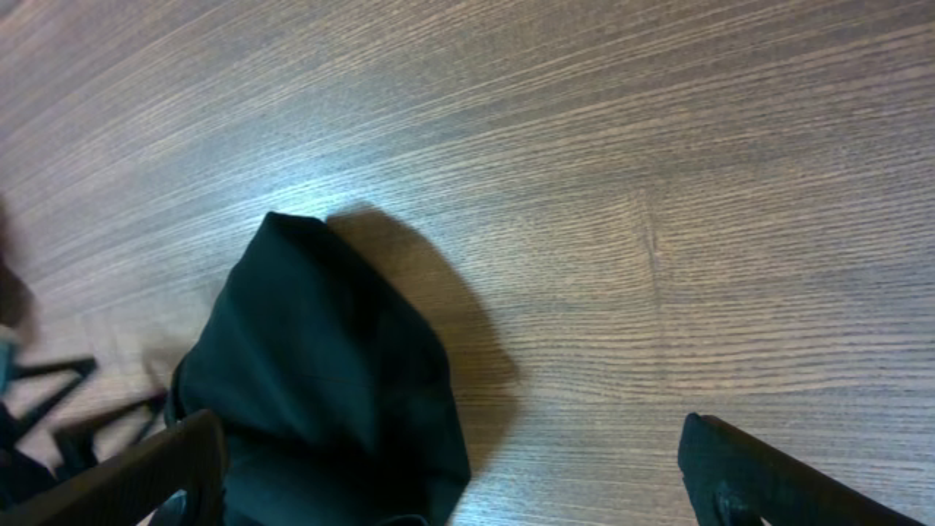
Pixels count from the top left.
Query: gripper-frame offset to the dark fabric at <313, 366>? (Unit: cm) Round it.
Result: Shift 8 centimeters left, 8 centimeters down and 13 centimeters forward.
